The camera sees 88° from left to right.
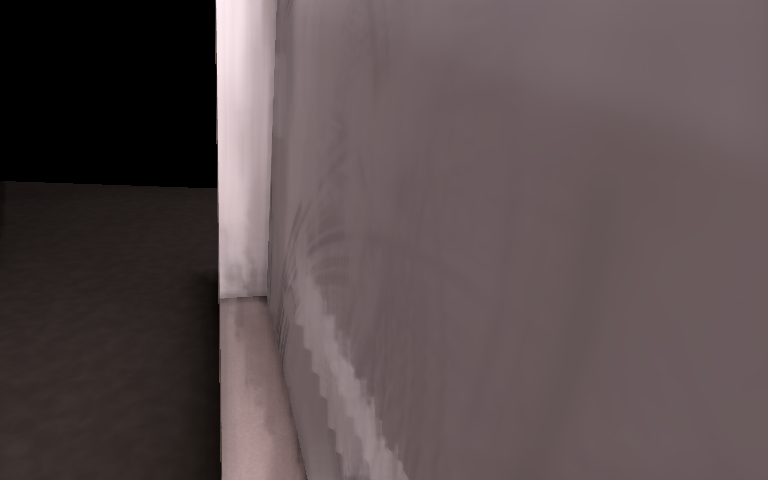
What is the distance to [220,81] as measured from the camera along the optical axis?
1.136m

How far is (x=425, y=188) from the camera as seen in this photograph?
332 mm

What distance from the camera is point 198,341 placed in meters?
1.168

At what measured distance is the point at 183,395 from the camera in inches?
38.25

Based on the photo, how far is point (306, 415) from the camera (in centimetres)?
79.9

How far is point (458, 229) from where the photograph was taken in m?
0.287

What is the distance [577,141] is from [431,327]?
186 millimetres

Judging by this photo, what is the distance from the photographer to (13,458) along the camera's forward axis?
0.770 meters

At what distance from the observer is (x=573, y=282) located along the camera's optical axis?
0.195 metres

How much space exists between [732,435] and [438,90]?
264 mm

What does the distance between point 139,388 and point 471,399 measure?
38.98 inches

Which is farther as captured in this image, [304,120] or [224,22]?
[224,22]

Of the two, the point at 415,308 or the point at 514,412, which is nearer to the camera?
the point at 514,412

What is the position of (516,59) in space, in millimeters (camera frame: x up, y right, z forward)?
(104, 76, 230)

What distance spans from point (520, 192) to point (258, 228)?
1212mm

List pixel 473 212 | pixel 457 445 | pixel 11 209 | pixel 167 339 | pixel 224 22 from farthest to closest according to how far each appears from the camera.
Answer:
pixel 11 209 > pixel 167 339 > pixel 224 22 > pixel 457 445 > pixel 473 212

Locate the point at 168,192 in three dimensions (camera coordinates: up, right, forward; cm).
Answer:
(29.0, -131.5, 244.3)

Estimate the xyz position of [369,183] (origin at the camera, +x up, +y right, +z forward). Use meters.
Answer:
(0.064, -0.016, 0.454)

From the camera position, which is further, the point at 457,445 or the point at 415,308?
the point at 415,308

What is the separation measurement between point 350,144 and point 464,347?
0.323 metres

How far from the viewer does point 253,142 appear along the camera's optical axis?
1.228 m

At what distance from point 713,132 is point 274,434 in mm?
950

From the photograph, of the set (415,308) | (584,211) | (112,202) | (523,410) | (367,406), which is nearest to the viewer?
(584,211)
